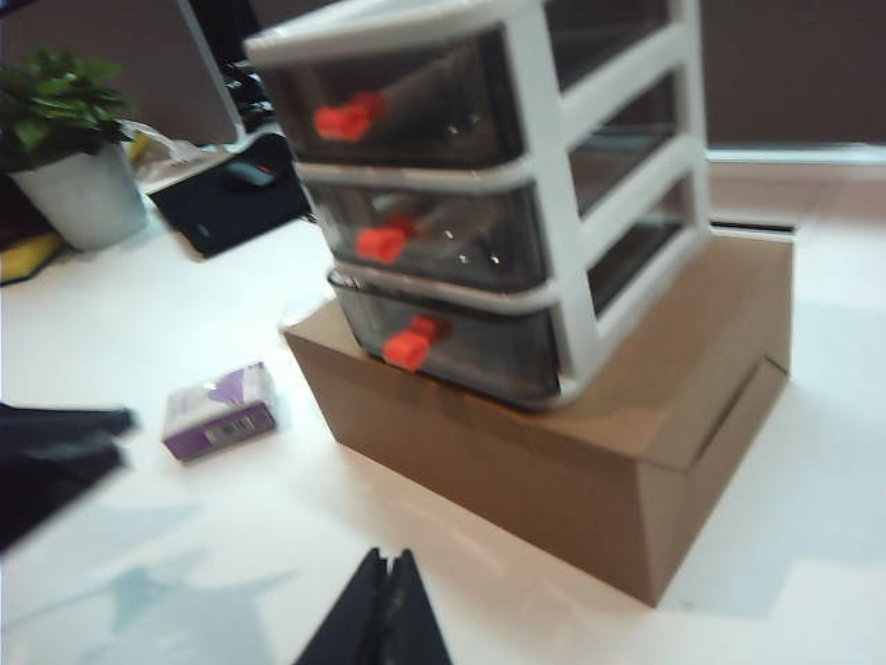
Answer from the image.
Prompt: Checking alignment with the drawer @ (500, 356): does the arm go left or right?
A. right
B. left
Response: A. right

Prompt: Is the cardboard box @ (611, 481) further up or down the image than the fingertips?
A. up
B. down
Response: A. up

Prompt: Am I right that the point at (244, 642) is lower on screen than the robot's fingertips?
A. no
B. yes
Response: B. yes

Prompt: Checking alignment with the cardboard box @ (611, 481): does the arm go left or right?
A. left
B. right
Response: B. right

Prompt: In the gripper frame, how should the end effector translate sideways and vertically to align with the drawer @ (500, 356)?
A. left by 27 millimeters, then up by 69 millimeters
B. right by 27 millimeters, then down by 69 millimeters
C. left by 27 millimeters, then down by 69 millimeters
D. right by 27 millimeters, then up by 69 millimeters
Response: B. right by 27 millimeters, then down by 69 millimeters

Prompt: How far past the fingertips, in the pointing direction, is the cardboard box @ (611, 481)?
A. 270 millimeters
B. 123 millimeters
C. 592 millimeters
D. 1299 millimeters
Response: B. 123 millimeters

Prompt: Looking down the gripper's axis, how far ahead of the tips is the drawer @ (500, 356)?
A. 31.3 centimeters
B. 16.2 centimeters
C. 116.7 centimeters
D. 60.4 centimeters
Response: B. 16.2 centimeters

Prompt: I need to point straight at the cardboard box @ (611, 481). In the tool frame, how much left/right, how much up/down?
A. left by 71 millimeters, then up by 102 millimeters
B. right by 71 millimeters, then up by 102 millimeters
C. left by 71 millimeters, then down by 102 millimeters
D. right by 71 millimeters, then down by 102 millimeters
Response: D. right by 71 millimeters, then down by 102 millimeters

